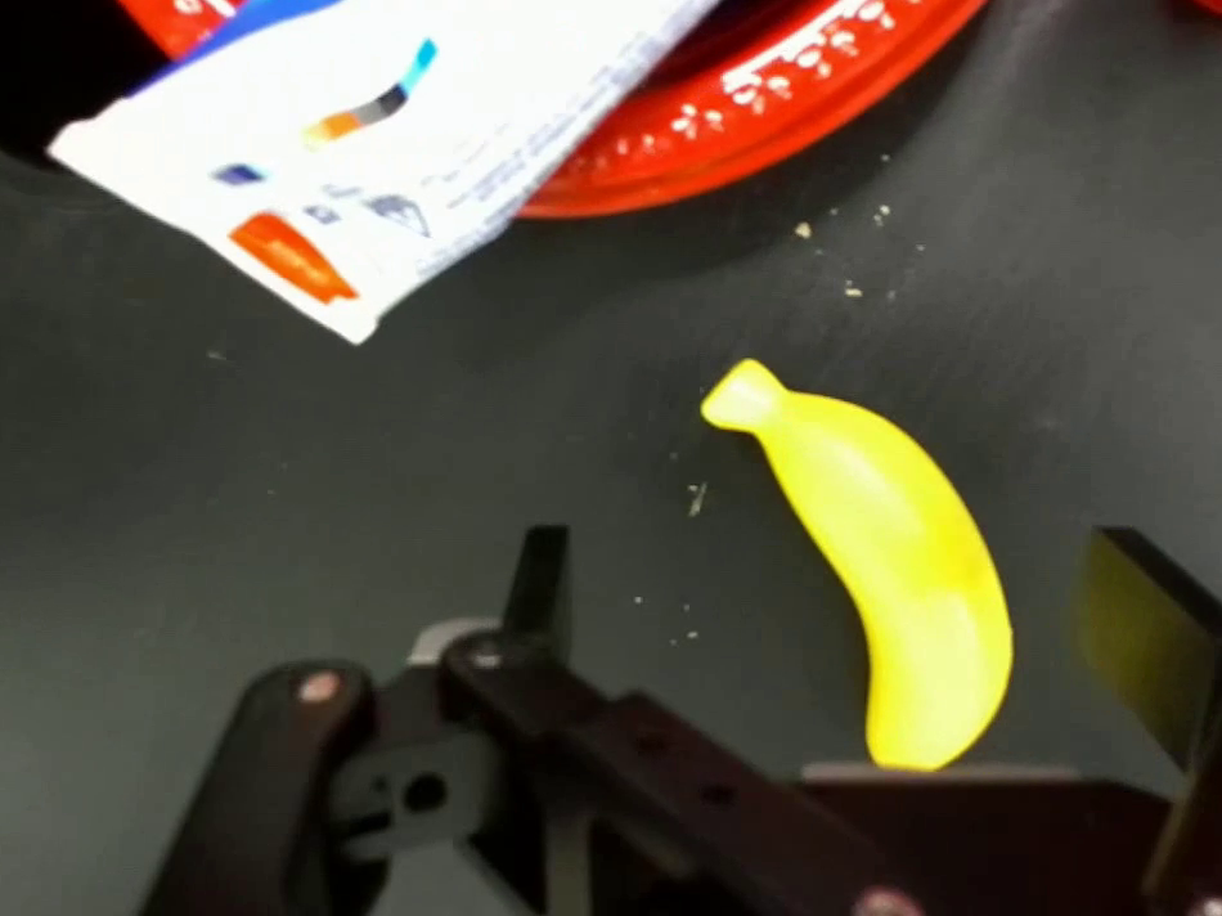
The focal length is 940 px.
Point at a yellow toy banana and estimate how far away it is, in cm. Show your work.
Pixel: (908, 556)
Edge pixels: (800, 391), (974, 743)
Size in the image = sqrt((974 - 800)^2 + (743 - 391)^2) = 393 px
True size: about 8.5 cm
Distance from the camera = focal length * true size / size in the image = 940 * 8.5 / 393 = 20.3 cm
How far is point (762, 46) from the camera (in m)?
0.15
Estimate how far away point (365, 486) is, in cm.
22.8
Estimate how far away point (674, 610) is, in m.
0.23
